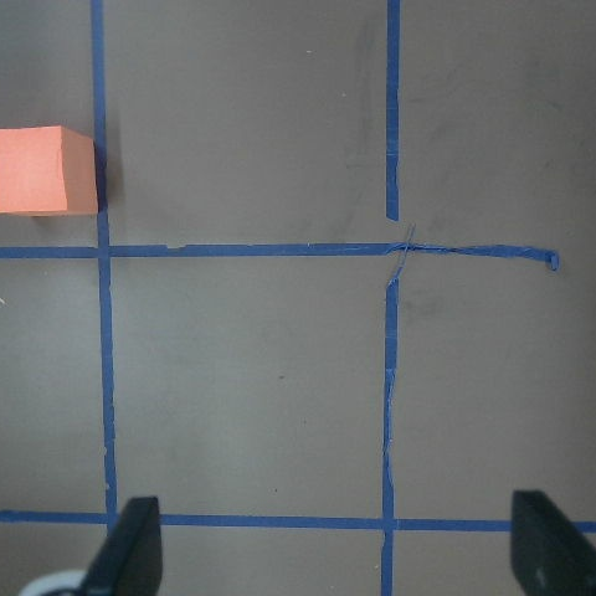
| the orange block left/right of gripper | Left |
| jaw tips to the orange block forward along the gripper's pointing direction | 28cm |
